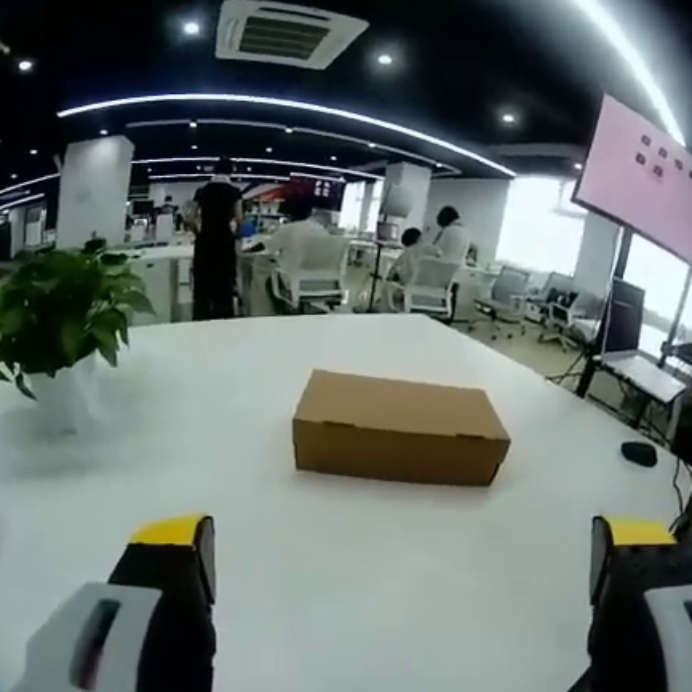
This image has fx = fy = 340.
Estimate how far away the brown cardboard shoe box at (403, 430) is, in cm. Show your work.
Actual size ≈ 29.1 cm
Edges: (295, 418), (509, 443)
Size in pixels = sqrt((509 - 295)^2 + (443 - 418)^2) = 215 px
Distance = focal length * actual size / size in pixels = 340 * 29.1 / 215 = 46.0 cm
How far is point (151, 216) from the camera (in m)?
4.230
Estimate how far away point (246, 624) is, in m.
0.233
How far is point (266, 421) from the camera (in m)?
0.551
